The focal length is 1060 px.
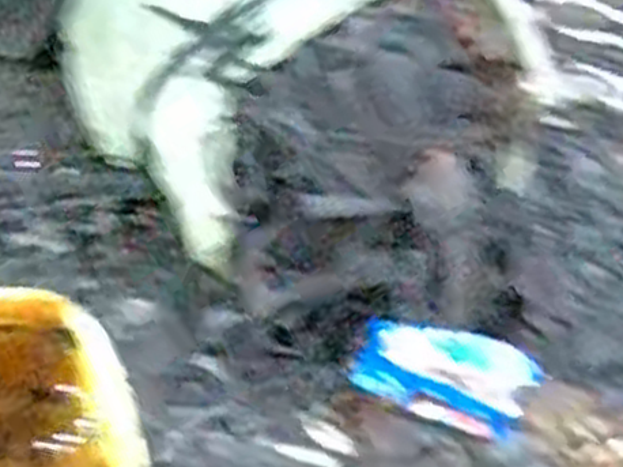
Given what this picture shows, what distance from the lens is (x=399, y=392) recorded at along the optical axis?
1.412m

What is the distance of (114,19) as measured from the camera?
1511mm

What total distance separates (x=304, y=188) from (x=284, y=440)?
325 mm

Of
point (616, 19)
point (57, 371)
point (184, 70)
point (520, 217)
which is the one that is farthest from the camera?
point (616, 19)

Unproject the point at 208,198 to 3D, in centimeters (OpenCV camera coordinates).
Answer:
(-13.5, -4.7, 139.5)

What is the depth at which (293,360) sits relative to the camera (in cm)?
141.1

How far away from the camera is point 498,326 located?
1.445 meters

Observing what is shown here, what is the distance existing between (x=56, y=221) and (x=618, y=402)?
809mm

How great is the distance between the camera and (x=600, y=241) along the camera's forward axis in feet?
5.153

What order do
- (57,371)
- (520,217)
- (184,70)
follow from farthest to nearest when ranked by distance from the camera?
(520,217) > (184,70) > (57,371)

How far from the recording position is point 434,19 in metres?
1.370

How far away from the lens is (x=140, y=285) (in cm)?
144.7

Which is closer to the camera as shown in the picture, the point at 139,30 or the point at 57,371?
the point at 57,371

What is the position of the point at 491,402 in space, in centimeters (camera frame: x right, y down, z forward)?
(23.3, 21.7, 140.5)

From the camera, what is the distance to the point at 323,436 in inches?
55.00

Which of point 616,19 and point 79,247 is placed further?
point 616,19

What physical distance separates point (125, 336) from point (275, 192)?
278 millimetres

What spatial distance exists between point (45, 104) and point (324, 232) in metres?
0.458

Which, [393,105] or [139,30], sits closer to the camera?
[393,105]

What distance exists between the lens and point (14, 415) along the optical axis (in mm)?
601

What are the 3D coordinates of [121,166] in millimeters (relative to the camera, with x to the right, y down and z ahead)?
(-273, -96, 1517)

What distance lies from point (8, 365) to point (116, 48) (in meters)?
0.994

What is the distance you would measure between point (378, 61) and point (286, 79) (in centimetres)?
12.1
